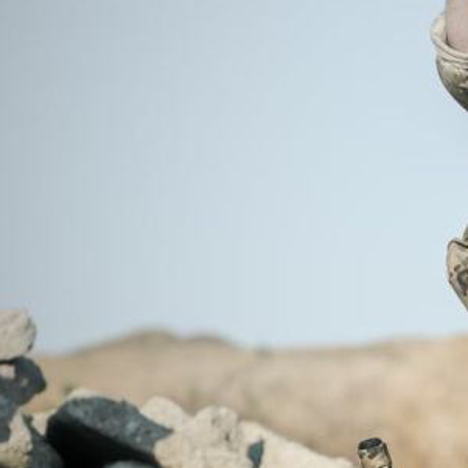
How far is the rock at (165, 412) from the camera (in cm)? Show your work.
Opposite edges: (145, 401), (185, 423)
Actual size ~ 24.9 cm
Apparent size = sqrt((185 - 145)**2 + (423 - 401)**2) = 46 px
Focal length ~ 3210 px
Depth = focal length * actual size / apparent size = 3210 * 24.9 / 46 = 1737.6 cm
